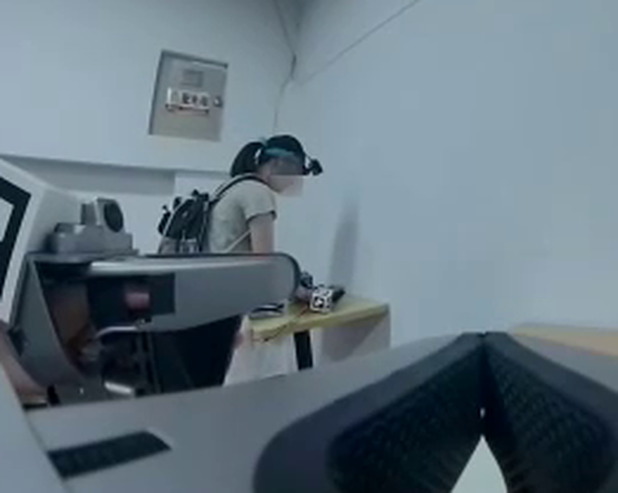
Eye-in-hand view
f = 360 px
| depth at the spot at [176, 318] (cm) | 20.0 |
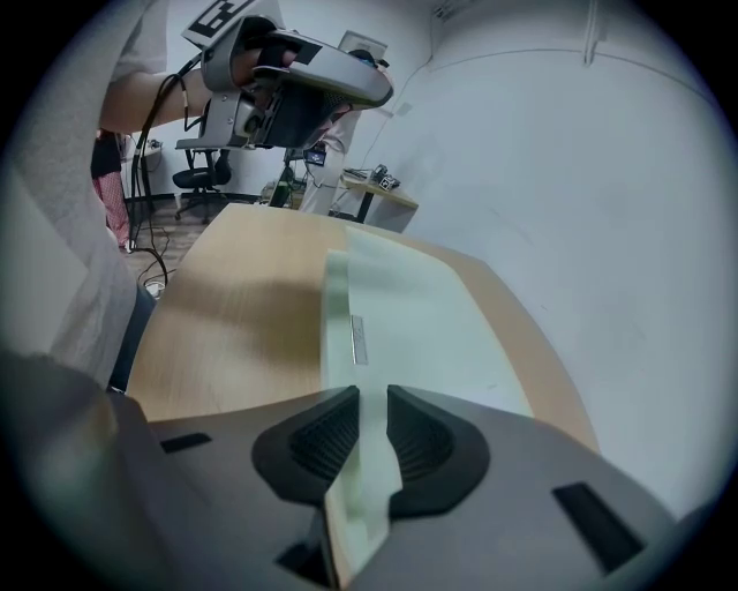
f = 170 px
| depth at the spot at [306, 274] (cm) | 26.9 |
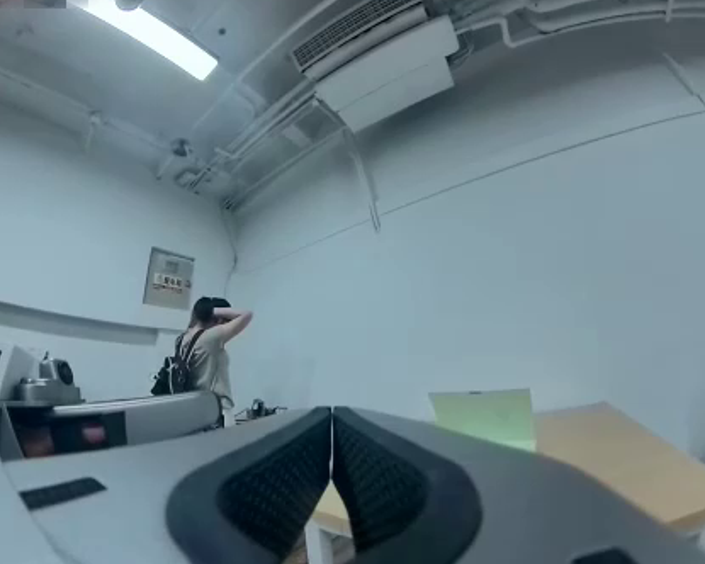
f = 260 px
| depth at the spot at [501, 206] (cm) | 144.1 |
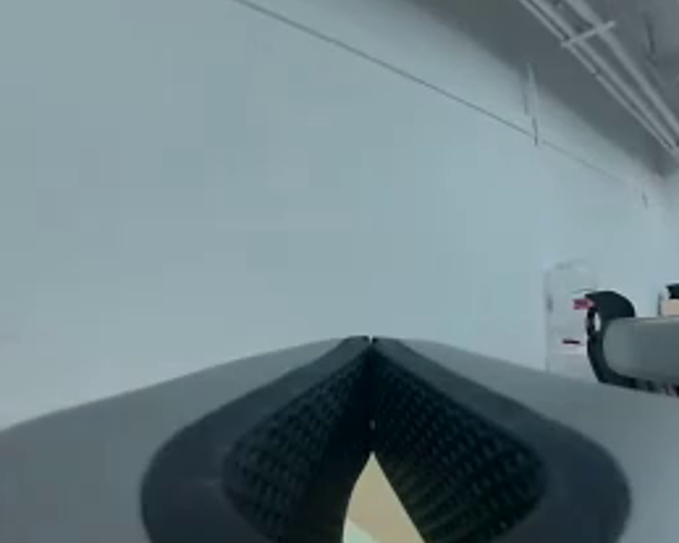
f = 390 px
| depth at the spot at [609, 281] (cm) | 277.0 |
